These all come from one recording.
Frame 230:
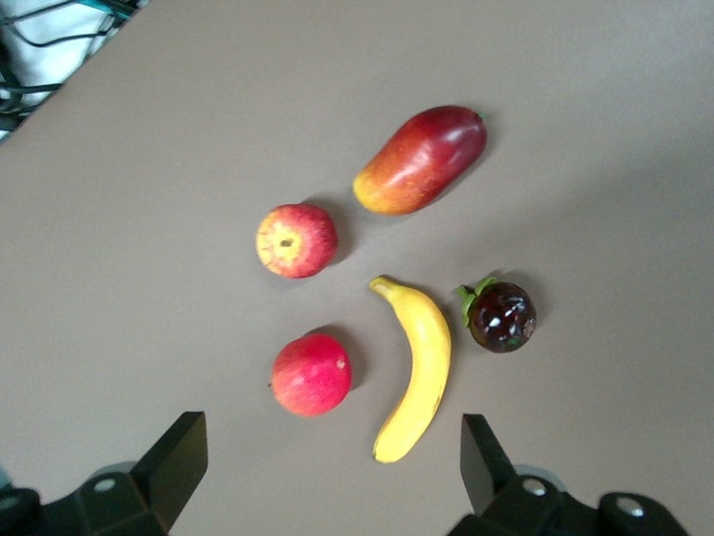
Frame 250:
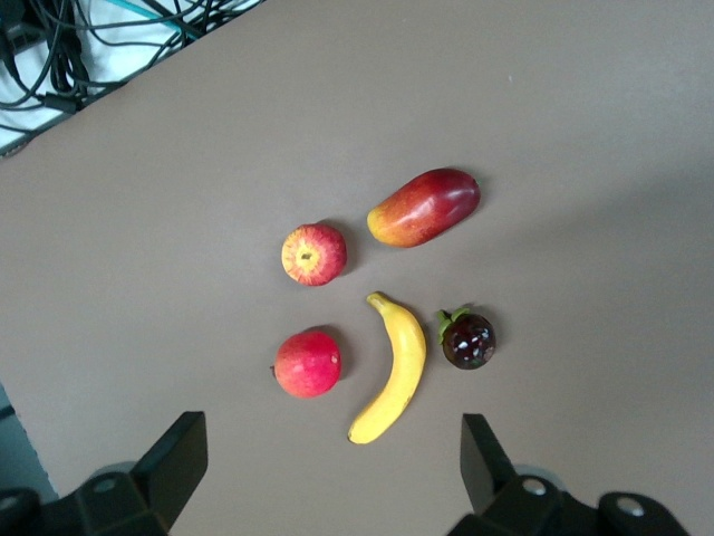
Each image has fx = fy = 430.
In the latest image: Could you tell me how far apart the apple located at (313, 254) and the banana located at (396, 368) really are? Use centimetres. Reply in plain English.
Looks like 16.3 cm.
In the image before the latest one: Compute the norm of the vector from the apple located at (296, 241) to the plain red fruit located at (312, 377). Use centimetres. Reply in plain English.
Roughly 12.4 cm in a straight line.
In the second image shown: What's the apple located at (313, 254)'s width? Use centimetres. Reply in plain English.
roughly 7.0 cm
